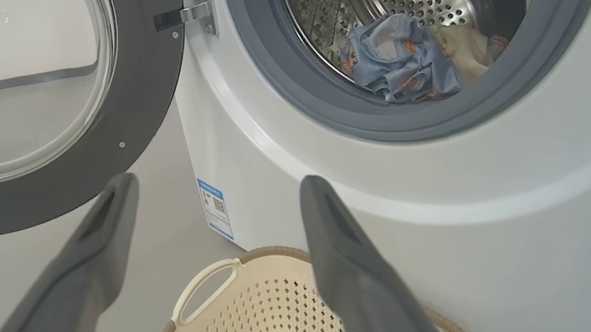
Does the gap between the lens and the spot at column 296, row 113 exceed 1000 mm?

No.

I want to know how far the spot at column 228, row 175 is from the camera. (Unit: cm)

63.3 cm.

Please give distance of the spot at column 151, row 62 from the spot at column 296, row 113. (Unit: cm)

18.7 cm.

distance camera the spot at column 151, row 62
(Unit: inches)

18.7 in.

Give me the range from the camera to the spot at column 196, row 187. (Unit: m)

0.946 m.

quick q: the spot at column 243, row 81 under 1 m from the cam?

Yes.

